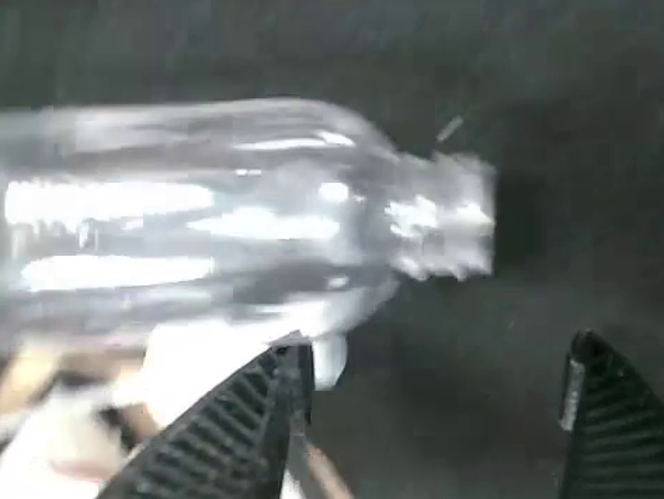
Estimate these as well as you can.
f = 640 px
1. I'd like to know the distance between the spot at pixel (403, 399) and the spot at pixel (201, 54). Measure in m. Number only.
0.091
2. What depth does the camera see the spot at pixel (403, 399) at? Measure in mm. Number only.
156
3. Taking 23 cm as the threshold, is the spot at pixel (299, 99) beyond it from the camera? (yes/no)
no
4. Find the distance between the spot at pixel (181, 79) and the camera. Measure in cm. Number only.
12.2
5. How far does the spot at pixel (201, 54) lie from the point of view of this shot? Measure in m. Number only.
0.119
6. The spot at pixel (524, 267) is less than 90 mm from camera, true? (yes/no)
no
